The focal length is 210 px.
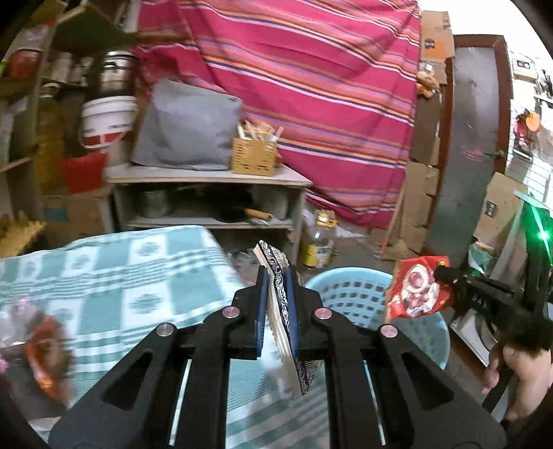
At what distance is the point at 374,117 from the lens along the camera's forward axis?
44.43 inches

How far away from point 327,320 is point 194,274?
0.302m

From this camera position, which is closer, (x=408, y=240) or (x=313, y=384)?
(x=313, y=384)

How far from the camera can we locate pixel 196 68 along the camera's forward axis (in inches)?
32.23

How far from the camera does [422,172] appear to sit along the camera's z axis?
1370 mm

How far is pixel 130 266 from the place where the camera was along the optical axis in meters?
0.316

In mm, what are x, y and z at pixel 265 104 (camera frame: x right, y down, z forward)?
(-54, -573, 956)

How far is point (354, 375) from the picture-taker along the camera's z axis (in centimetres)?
4.5

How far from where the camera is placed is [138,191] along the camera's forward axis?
29.78 inches

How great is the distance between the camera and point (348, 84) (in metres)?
1.041

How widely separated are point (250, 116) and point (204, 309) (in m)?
0.948

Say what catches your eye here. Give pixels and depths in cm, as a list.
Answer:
- green-and-white checked cloth (120,276): 28.5 cm

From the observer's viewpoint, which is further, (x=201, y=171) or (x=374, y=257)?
(x=374, y=257)

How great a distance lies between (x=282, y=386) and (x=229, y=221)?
71.2 cm

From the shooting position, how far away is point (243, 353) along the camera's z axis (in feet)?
0.207

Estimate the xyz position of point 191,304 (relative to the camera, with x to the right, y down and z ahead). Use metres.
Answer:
(-0.121, 0.120, 0.268)

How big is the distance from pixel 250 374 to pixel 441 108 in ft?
6.185

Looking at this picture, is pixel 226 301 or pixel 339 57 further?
pixel 339 57
